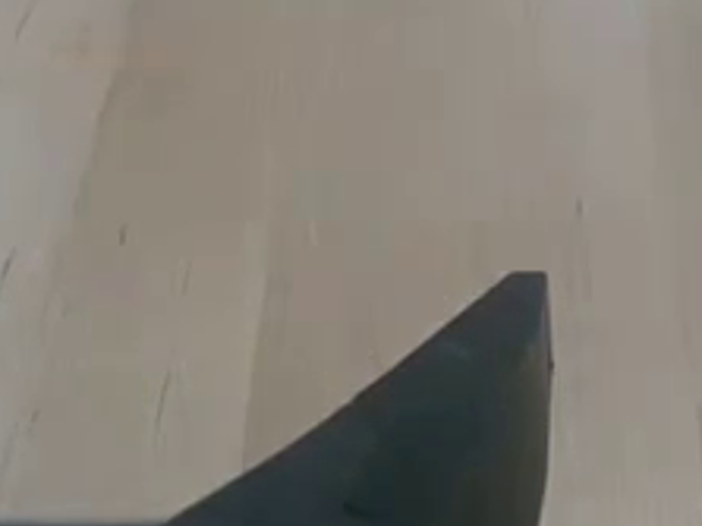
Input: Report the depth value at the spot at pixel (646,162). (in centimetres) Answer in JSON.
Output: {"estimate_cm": 24.2}
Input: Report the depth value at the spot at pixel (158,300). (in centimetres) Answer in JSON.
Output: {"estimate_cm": 24.0}
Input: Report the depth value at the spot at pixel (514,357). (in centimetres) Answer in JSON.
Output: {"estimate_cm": 8.5}
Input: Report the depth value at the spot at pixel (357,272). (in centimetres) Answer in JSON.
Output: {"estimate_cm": 23.7}
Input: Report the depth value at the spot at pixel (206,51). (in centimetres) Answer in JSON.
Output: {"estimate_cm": 28.1}
